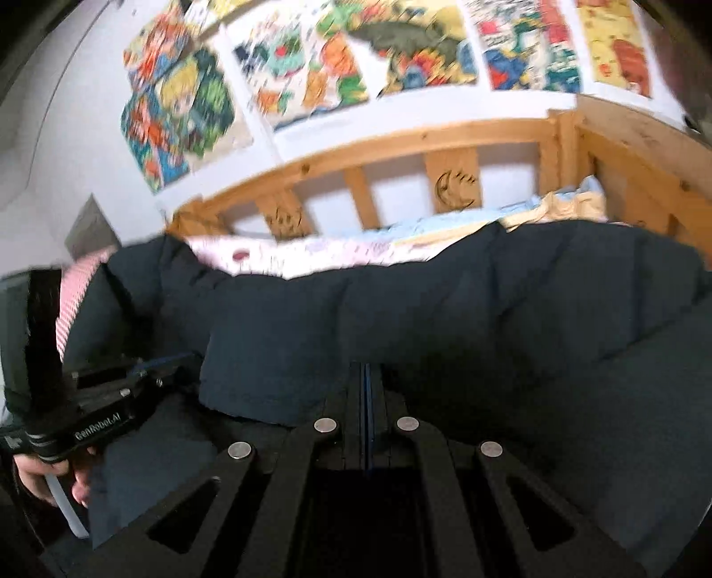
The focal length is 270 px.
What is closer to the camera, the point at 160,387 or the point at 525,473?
the point at 525,473

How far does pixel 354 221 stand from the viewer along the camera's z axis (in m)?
0.697

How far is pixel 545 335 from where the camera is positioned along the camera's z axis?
0.292ft

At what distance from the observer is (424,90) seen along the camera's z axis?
45.6 centimetres

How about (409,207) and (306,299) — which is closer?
(306,299)

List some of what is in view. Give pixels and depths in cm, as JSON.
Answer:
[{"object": "jacket", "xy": [489, 311], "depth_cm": 10.5}]

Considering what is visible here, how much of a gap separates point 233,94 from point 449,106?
0.530m

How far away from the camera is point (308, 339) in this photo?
0.134 metres

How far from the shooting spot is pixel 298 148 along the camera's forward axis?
60.1 cm

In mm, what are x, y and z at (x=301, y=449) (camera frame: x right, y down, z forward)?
(-16, 41, 66)

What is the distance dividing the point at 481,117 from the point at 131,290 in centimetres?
68.7

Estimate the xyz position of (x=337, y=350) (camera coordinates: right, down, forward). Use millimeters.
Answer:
(-10, 24, 129)

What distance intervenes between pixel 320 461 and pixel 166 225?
1110 mm

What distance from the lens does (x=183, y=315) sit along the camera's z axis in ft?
0.567

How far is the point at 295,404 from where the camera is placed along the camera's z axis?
0.129 meters

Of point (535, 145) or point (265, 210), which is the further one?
point (265, 210)

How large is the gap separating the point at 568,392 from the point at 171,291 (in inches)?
10.06

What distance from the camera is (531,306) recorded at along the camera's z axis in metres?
0.098
